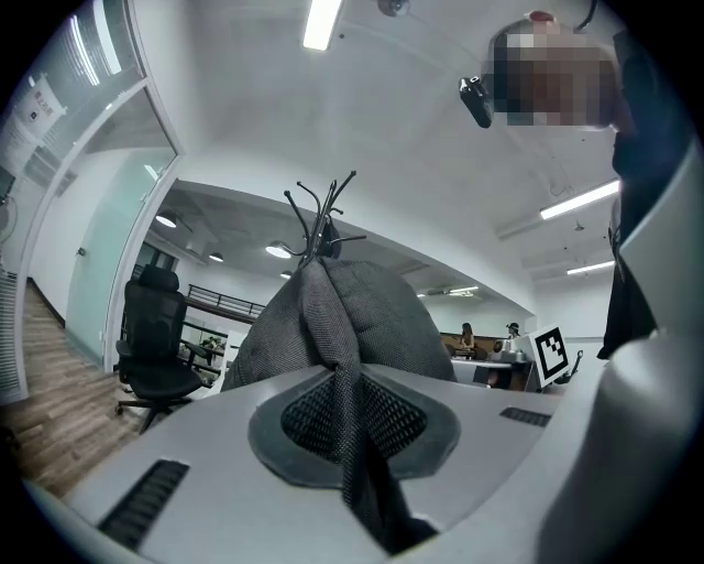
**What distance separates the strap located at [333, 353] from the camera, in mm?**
102 mm.

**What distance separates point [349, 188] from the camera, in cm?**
182.7 cm.

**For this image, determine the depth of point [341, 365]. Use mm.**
99 mm.

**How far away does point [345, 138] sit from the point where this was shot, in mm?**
1885 mm.

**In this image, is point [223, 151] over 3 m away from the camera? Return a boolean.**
False

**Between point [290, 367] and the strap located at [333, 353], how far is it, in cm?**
3.5 cm.

